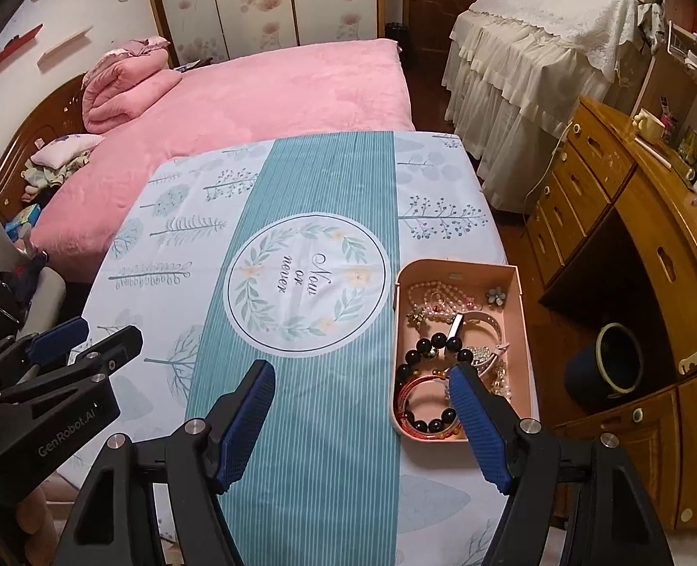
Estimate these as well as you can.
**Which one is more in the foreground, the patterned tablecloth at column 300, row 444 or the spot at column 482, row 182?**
the patterned tablecloth at column 300, row 444

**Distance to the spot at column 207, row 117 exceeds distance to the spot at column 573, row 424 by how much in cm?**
30.3 centimeters

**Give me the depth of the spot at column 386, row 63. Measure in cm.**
112.5 centimeters

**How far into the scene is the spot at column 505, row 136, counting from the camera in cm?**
101.0 centimeters

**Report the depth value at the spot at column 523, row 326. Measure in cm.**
24.9 centimeters

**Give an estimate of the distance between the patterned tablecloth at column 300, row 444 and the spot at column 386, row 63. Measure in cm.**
150.0 centimeters

